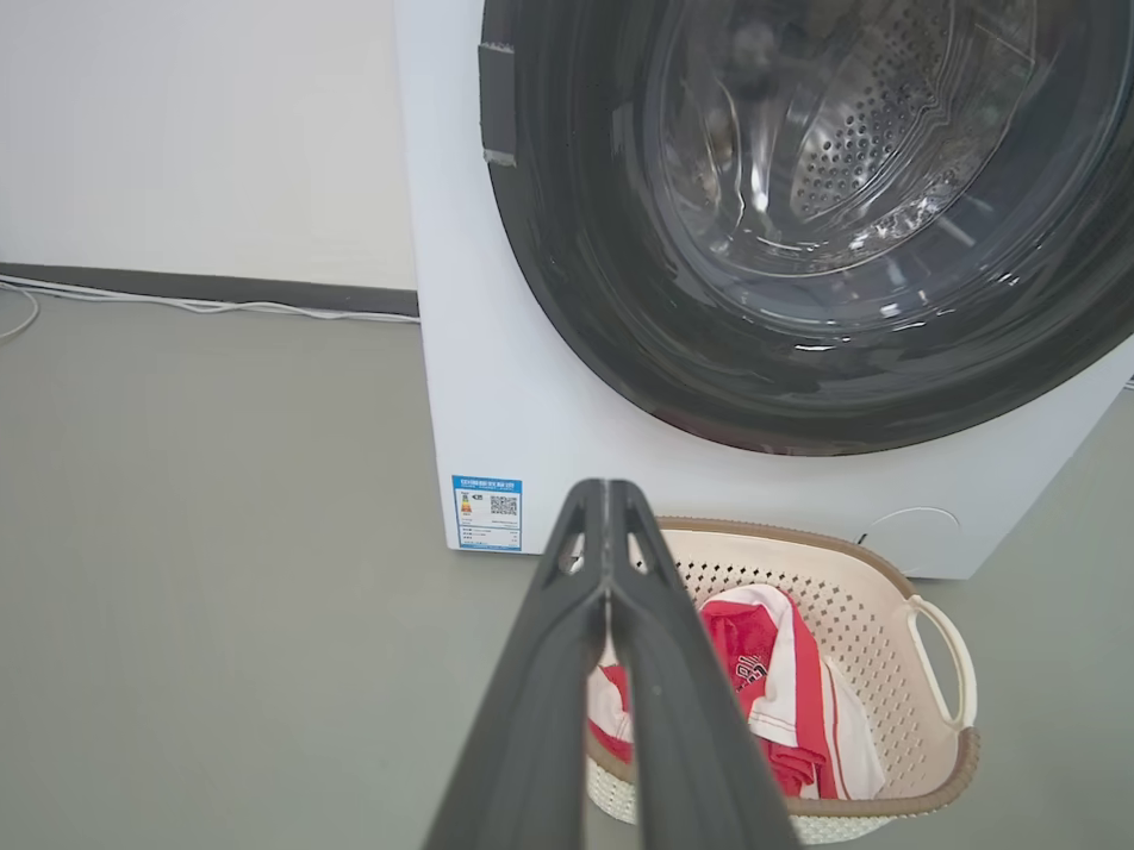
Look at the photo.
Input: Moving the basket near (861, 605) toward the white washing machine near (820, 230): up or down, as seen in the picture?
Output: up
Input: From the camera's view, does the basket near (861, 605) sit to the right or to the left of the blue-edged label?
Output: right
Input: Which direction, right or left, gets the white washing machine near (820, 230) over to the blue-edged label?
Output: left
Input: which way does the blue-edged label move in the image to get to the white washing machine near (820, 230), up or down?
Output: up
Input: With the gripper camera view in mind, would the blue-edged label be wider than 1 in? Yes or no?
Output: yes
